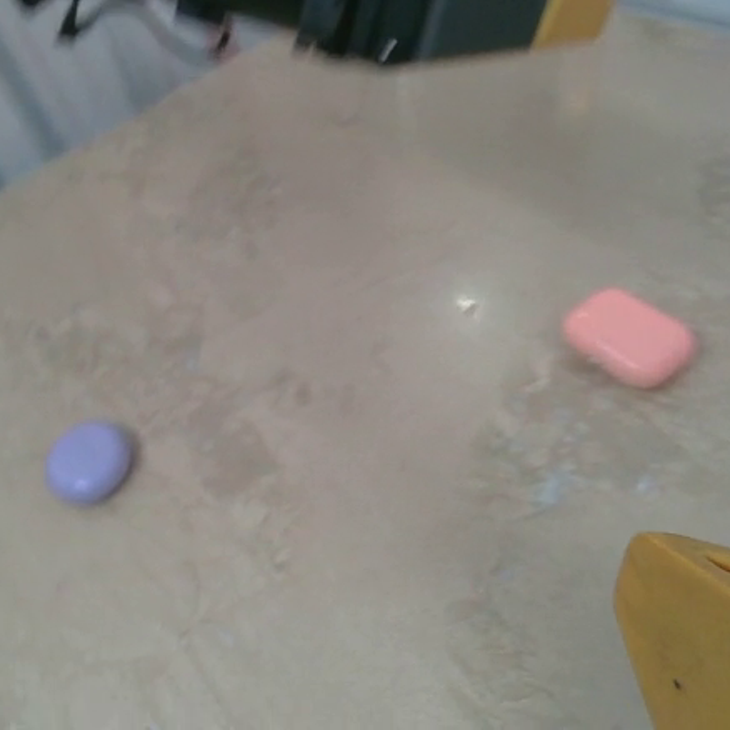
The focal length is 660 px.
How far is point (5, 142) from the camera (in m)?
0.677
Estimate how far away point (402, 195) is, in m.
0.483
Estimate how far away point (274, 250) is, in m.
0.476
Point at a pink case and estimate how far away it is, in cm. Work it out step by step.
Position in the image: (637, 342)
Edges: (581, 305), (679, 371)
Span in the image = sqrt((679 - 581)**2 + (371 - 305)**2) = 118 px
Physical span ~ 5.8 cm
Distance = focal length * physical span / span in the image = 660 * 5.8 / 118 = 32.4 cm
